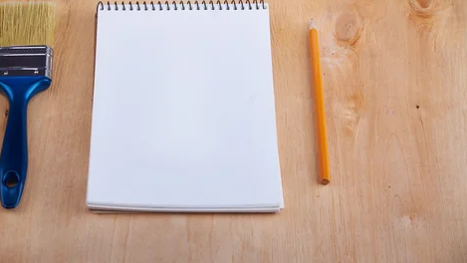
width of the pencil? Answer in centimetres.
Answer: 0.8 cm.
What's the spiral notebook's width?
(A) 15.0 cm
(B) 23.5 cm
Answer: (A) 15.0 cm
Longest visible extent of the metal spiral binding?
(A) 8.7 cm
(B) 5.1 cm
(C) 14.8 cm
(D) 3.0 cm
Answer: (C) 14.8 cm
